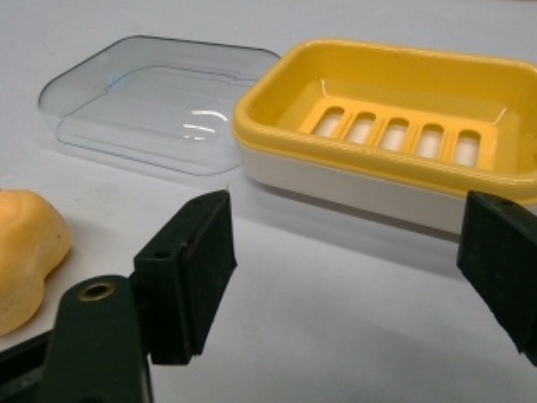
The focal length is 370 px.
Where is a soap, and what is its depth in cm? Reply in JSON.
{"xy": [2, 252], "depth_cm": 11.8}
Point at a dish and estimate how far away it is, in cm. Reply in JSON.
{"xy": [405, 126], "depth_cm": 19.0}
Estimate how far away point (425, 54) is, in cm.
18.0
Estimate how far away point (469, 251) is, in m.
0.096
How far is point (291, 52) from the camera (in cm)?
19.1
